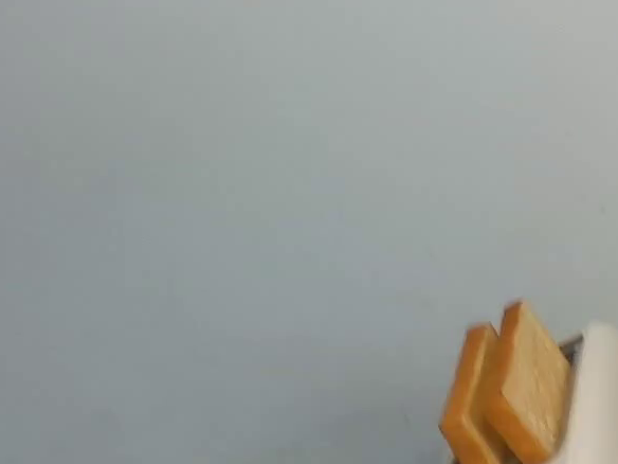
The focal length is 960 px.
Question: Depth of the spot at (482, 54) from the viewer? Use meters. Use a full sentence.
Answer: In this image, the depth of the spot at (482, 54) is roughly 0.760 m.

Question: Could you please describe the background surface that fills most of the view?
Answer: It is a plain, smooth, pale blue-grey surface.

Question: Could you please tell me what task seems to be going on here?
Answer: It isn't clear, but the robot may be picking up or placing the items in the lower right corner.

Question: Report the depth value at the toast seen at (531, 384). Use meters. Use a full sentence.
Answer: The toast seen at (531, 384) has a depth from the camera of 0.567 m.

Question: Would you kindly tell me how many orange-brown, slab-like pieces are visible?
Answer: Two pieces

